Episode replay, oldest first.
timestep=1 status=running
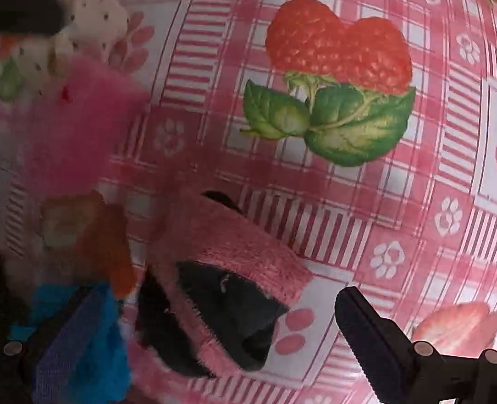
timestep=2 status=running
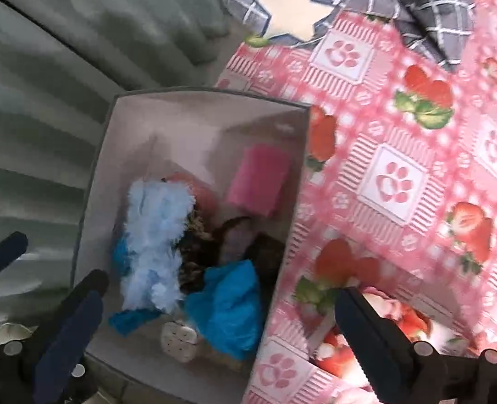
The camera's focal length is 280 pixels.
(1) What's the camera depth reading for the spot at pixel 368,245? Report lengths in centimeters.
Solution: about 28.8 centimeters
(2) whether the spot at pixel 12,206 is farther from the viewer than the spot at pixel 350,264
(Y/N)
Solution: Y
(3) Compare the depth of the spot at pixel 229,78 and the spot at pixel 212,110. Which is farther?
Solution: the spot at pixel 229,78
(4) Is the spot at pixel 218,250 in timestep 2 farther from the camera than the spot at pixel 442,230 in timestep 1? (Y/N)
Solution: Y
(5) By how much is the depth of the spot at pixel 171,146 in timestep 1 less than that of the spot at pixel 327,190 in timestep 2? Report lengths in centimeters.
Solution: 17.4 centimeters
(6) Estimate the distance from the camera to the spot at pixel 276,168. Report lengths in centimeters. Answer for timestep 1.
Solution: about 12.4 centimeters
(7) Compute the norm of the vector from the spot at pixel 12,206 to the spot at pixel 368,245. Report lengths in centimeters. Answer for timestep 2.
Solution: about 72.3 centimeters
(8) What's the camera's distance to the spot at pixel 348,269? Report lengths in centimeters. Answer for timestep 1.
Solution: about 12.2 centimeters
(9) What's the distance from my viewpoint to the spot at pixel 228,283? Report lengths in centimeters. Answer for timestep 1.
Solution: about 11.2 centimeters
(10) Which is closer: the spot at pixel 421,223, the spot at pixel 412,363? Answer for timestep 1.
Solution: the spot at pixel 412,363
